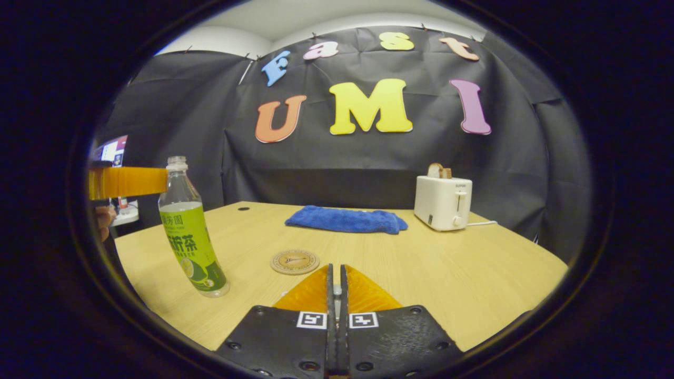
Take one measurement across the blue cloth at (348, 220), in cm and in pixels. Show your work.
Physical span ≈ 36.8 cm
Edges: (291, 216), (406, 224)
Span in pixels = √((406 - 291)² + (224 - 216)²) = 115 px
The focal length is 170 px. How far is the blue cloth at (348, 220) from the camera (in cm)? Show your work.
Depth = focal length × physical span / span in pixels = 170 × 36.8 / 115 = 54.4 cm
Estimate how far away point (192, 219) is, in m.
0.152
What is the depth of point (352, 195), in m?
0.784
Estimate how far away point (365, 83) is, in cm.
62.1
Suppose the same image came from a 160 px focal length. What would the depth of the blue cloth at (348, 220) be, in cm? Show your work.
Depth = focal length × physical span / span in pixels = 160 × 36.8 / 115 = 51.2 cm
